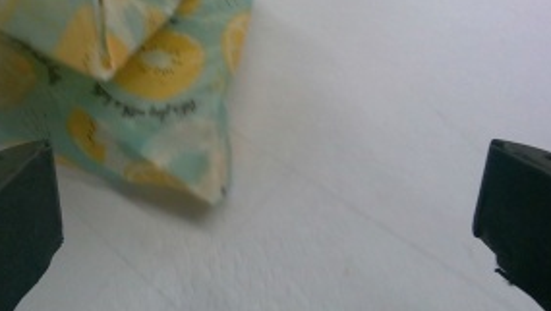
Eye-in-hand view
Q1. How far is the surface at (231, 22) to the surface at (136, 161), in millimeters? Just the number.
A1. 95

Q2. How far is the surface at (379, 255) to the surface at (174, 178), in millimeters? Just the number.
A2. 107

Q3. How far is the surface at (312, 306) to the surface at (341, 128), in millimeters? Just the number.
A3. 106

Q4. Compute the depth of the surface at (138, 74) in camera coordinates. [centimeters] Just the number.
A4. 20.5

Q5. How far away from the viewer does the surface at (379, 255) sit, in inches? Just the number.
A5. 8.5

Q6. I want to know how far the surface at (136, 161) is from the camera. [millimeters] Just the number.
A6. 200

